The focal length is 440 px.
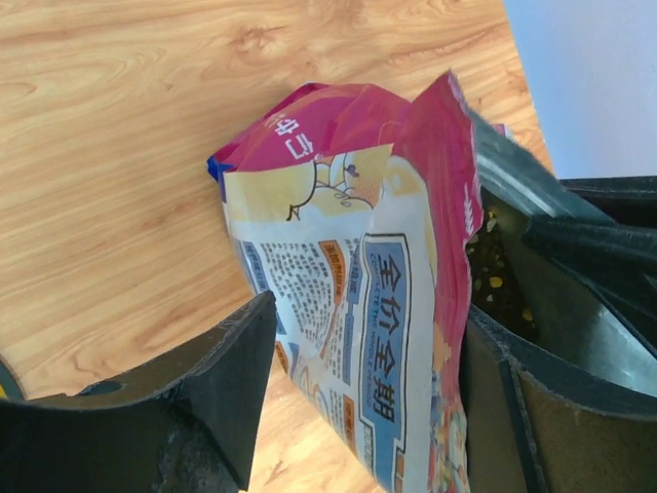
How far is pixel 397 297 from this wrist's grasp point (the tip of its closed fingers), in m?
0.013

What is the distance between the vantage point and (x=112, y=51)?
34.5 cm

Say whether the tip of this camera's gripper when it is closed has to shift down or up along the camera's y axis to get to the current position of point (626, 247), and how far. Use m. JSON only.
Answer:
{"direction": "up", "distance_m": 0.019}

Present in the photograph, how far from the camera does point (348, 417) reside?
0.186m

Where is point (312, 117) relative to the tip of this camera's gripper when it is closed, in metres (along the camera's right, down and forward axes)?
(-0.021, -0.101, 0.138)

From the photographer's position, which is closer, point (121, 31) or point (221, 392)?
point (221, 392)

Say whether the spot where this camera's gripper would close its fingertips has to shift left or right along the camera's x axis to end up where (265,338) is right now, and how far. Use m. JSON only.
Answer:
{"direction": "left", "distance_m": 0.030}

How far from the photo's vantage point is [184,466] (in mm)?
74

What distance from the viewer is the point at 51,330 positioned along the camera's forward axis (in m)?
0.320

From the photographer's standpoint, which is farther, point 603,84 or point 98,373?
point 603,84

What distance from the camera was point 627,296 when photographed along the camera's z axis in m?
0.128

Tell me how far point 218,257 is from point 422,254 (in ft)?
0.876

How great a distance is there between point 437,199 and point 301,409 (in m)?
0.327

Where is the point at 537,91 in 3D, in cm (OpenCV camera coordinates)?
(30.1, -22.3, 61.5)

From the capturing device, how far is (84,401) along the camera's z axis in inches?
2.54

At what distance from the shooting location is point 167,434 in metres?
0.068

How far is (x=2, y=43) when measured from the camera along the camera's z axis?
31.4 centimetres

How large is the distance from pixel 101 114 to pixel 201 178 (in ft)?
0.271

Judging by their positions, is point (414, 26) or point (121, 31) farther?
point (414, 26)

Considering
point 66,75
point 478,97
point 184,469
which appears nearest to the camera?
point 184,469

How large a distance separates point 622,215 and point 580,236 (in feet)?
0.056

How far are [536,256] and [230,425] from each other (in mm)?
118

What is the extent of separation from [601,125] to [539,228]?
0.542m

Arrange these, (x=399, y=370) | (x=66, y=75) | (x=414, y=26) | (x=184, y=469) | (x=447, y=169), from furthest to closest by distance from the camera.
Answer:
(x=414, y=26) → (x=66, y=75) → (x=399, y=370) → (x=447, y=169) → (x=184, y=469)

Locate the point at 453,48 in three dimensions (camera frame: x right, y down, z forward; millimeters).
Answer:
(148, -234, 514)

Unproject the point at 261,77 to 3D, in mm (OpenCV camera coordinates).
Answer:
(-59, -149, 399)

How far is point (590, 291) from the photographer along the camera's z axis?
0.142 meters
